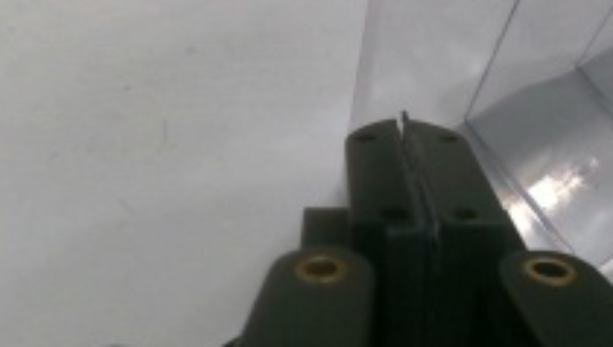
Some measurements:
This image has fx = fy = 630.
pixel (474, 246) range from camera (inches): 3.4
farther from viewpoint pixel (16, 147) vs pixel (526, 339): pixel (16, 147)
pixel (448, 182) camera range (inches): 3.8
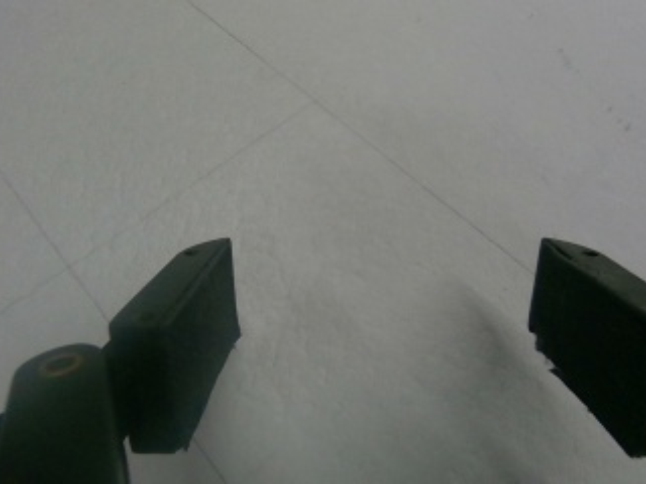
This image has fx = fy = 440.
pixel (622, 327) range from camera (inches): 2.6
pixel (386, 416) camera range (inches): 4.2
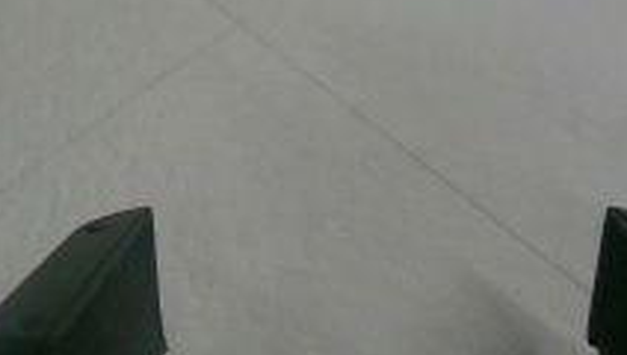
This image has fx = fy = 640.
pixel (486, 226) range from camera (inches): 5.1
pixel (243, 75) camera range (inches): 5.8
